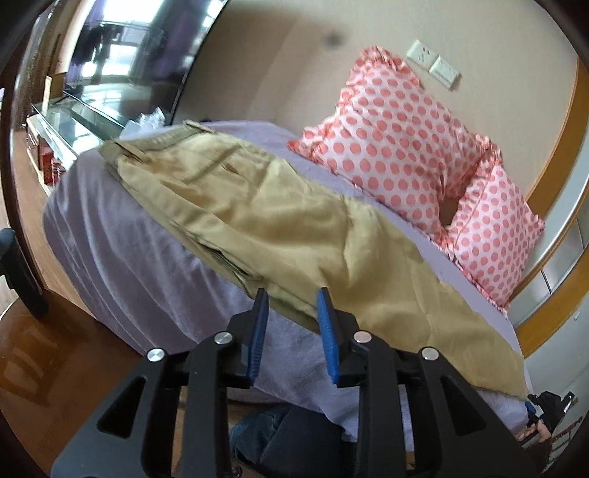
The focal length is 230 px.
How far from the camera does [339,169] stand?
0.492 meters

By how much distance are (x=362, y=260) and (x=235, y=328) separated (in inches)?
6.98

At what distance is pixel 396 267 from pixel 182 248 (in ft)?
0.860

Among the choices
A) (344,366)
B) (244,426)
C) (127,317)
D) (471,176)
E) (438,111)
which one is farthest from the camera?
(471,176)

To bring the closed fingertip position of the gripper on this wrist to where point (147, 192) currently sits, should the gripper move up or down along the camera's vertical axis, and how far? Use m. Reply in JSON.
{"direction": "up", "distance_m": 0.069}

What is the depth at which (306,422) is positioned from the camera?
1.011ft

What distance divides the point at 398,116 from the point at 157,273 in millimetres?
615

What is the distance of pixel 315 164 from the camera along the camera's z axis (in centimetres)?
47.2

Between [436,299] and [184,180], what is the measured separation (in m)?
0.367

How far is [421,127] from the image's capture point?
481mm

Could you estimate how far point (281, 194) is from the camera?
0.239 m

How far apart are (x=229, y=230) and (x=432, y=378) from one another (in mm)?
134

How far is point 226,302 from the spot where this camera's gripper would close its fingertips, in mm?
66

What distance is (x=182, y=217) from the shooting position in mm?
137

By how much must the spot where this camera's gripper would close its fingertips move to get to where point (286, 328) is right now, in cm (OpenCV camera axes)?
(-0.6, 3.3, 3.3)

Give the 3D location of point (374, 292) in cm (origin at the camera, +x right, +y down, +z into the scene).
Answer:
(8.1, 5.3, 21.5)

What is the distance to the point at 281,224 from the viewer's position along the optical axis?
0.200m

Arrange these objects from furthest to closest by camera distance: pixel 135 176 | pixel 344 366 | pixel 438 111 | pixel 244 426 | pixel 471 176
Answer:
pixel 471 176 > pixel 438 111 > pixel 244 426 > pixel 135 176 > pixel 344 366

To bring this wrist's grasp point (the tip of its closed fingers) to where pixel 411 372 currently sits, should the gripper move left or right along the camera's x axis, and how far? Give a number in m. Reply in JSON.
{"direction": "right", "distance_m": 0.040}

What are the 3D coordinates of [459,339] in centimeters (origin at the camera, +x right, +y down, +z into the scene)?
(24.5, 14.7, 24.1)

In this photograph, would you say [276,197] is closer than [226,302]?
No

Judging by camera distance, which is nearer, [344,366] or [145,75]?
[344,366]

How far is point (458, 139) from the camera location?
477mm

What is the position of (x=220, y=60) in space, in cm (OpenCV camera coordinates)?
(-26.7, -65.1, 58.9)

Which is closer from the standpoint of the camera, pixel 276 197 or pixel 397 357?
pixel 397 357

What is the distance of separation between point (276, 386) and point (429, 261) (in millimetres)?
375

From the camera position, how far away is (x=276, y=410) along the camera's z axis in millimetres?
369
